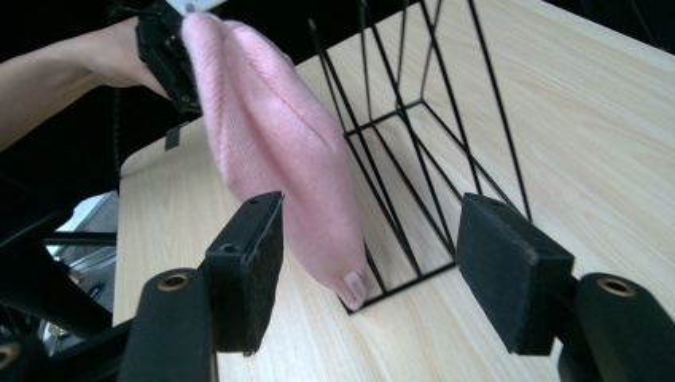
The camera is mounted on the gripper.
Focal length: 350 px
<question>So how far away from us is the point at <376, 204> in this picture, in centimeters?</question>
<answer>32.9 cm</answer>
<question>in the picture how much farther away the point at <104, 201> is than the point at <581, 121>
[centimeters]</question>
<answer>119.0 cm</answer>
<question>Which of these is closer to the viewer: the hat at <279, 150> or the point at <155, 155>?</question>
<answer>the hat at <279, 150></answer>
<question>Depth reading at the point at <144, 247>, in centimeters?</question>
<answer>38.6 cm</answer>
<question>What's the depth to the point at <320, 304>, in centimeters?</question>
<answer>28.7 cm</answer>
